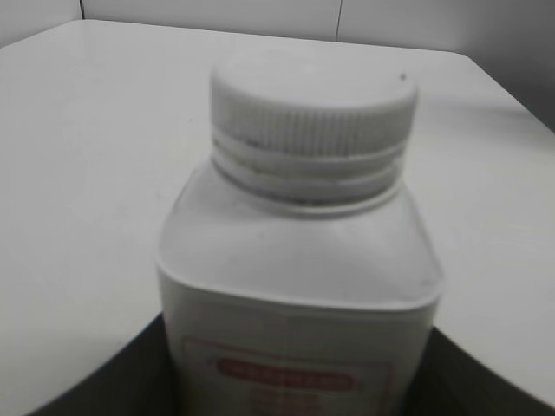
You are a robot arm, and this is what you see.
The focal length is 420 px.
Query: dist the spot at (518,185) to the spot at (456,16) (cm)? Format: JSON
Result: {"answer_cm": 38.4}
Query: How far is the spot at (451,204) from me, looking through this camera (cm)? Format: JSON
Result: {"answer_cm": 29.9}
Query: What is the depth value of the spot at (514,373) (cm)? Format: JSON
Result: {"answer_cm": 18.9}
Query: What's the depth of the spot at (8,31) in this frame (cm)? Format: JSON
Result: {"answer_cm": 56.5}
